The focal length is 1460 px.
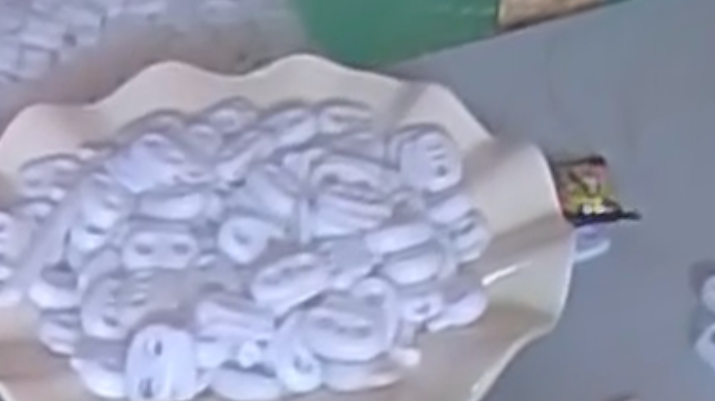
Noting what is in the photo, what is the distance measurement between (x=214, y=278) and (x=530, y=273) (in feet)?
0.293

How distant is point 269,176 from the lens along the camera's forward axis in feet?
1.420

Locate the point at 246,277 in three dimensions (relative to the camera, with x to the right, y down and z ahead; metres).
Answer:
(-0.030, 0.021, 0.397)

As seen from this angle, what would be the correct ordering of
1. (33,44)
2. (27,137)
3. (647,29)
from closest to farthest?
(27,137), (647,29), (33,44)

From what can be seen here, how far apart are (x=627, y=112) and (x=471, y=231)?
0.116 m

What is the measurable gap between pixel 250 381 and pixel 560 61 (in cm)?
22.1

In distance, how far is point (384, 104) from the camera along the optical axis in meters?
0.476

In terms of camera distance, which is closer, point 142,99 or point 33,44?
point 142,99

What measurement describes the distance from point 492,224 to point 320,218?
53 mm

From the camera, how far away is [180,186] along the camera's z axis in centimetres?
43.1

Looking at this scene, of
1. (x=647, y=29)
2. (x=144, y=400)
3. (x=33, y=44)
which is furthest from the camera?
(x=33, y=44)

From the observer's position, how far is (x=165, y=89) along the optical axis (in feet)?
1.603

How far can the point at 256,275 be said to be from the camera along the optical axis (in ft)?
1.301

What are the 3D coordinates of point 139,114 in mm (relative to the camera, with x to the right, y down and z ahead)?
(-71, -28, 476)

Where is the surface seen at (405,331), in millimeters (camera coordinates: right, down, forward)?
(13, 35, 392)

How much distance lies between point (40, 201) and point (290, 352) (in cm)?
10.2

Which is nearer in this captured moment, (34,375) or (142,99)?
(34,375)

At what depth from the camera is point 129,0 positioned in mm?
684

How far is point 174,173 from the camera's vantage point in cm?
43.5

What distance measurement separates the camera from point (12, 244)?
41.8 centimetres

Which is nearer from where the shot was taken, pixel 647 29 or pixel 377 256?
pixel 377 256

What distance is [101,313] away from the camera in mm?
397
